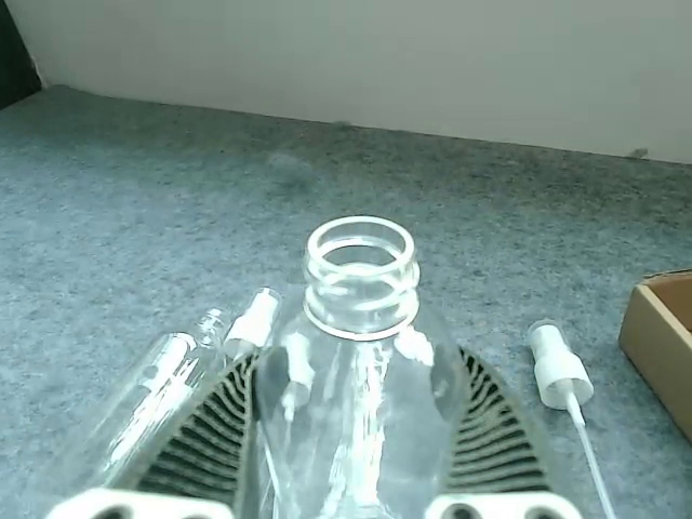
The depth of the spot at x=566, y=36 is 382 millimetres.
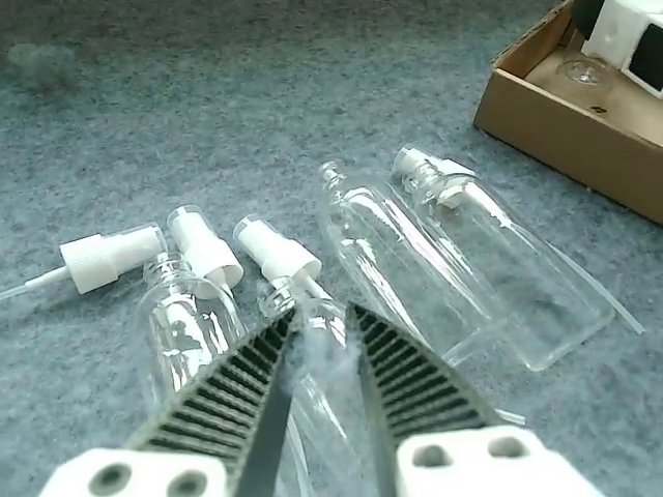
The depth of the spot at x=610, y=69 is 359 millimetres.
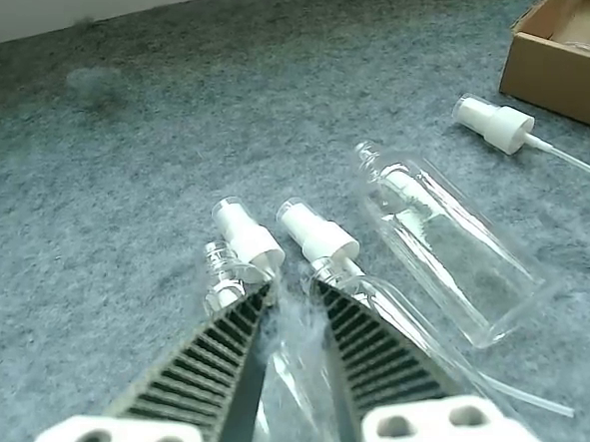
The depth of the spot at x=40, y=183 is 279 millimetres.
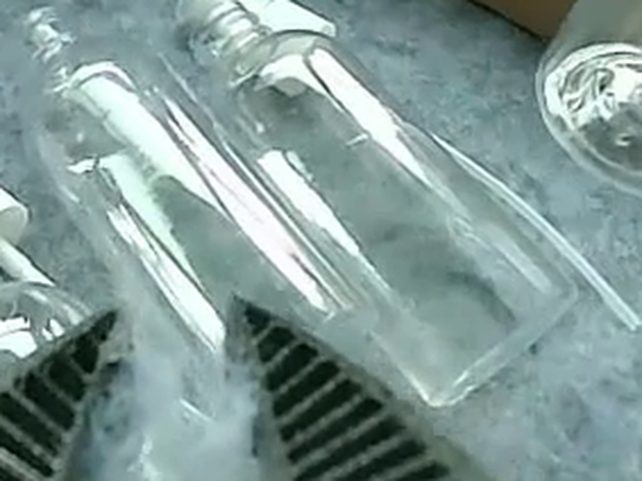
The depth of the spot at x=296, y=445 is 107 millimetres.
